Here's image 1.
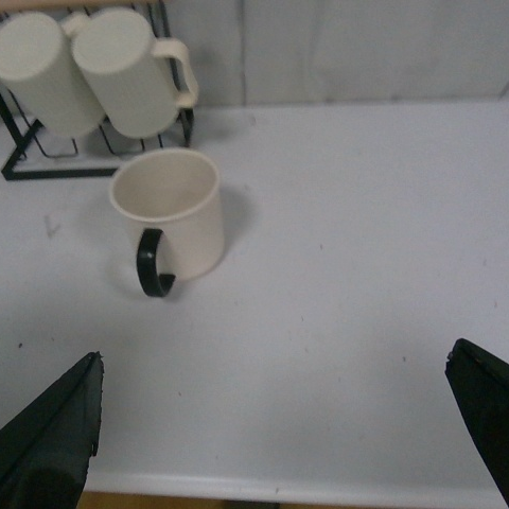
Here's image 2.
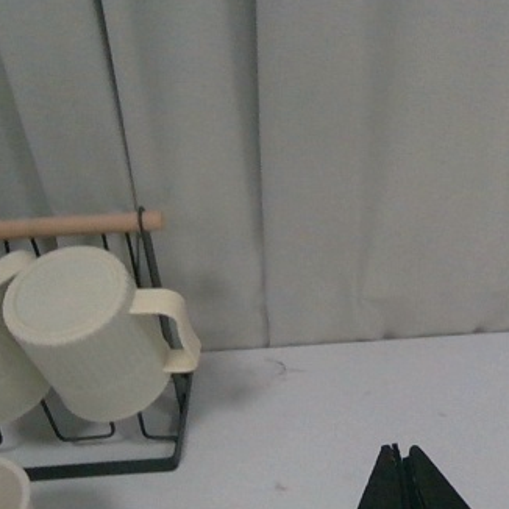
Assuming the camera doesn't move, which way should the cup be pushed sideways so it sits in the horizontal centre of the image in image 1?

right

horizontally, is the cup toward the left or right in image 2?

left

